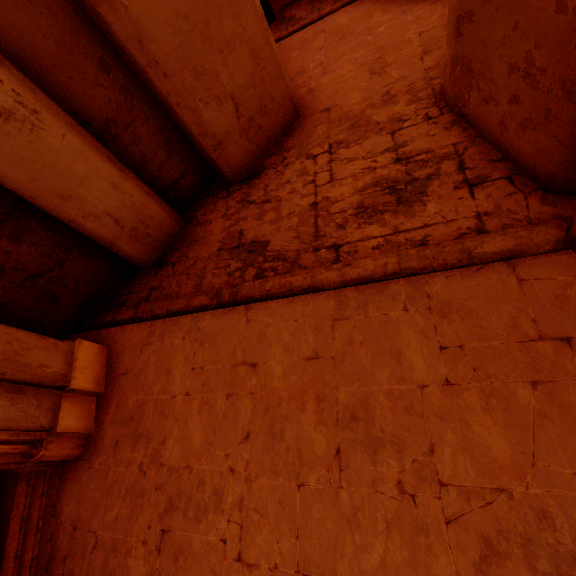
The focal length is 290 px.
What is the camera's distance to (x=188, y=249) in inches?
192

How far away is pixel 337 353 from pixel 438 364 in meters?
0.95

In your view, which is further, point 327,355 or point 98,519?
point 98,519

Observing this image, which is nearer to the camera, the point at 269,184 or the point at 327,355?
the point at 327,355

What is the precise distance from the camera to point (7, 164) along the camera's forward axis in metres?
3.36

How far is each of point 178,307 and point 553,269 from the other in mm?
4404

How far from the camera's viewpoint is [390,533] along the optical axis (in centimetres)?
227

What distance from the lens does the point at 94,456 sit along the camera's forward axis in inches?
149

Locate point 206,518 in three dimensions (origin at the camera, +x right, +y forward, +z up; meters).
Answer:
(-0.81, 2.87, -2.30)

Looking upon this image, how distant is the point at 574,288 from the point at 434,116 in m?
2.84

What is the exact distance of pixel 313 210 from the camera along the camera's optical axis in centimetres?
412

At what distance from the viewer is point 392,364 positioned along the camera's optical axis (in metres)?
2.80

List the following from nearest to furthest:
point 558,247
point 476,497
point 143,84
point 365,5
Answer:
point 476,497 < point 558,247 < point 143,84 < point 365,5

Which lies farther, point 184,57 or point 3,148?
point 184,57

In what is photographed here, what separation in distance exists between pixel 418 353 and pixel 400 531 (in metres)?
1.42

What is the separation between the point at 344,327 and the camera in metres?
3.17

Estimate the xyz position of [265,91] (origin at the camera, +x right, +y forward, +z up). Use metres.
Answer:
(-0.35, 4.61, 3.15)

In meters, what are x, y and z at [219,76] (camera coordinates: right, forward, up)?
(-0.97, 4.07, 2.98)

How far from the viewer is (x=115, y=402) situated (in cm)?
404

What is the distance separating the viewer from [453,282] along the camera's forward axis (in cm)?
291

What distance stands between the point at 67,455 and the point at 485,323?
5167 mm

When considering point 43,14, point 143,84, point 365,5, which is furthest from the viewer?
point 365,5

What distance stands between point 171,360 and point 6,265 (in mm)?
2754
